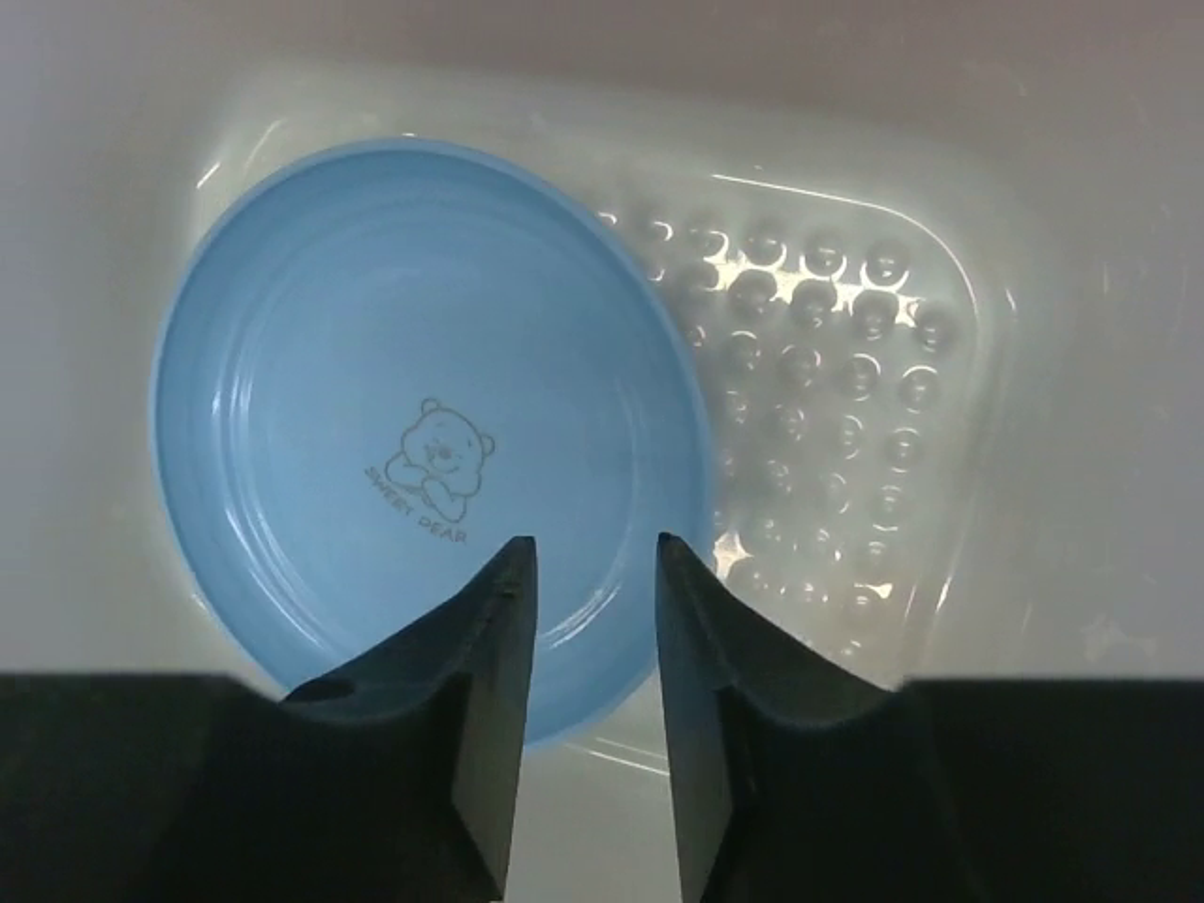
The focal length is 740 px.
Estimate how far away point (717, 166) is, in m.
0.221
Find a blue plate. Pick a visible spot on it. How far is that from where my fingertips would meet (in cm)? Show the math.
Where the fingertips would meet: pixel (595, 555), depth ≈ 14.9 cm
Blue plate: pixel (420, 365), depth ≈ 25.1 cm
Ahead = object depth - fingertip depth = 25.1 - 14.9 = 10.2 cm
Right of the fingertips ≈ -6.0 cm
Down from the fingertips ≈ -5.1 cm
Distance = sqrt(ahead^2 + right^2 + down^2) = sqrt(10.2^2 + (-6.0)^2 + (-5.1)^2) = 12.9 cm
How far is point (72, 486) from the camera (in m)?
0.311
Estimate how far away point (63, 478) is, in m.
0.311
